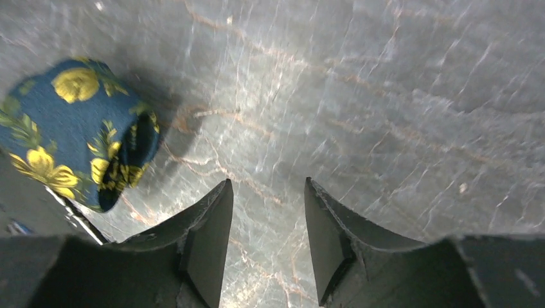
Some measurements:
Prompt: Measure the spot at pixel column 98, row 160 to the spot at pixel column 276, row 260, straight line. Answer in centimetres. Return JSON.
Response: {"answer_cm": 13.0}

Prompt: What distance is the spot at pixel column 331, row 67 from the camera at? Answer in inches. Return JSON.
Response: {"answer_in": 6.3}

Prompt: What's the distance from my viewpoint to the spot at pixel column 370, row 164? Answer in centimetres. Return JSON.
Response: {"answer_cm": 16.5}

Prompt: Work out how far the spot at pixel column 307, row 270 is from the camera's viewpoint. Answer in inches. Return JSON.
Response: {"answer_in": 7.5}

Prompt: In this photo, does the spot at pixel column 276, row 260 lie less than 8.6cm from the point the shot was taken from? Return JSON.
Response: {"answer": false}

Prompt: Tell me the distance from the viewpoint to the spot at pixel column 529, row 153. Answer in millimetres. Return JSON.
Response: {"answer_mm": 140}

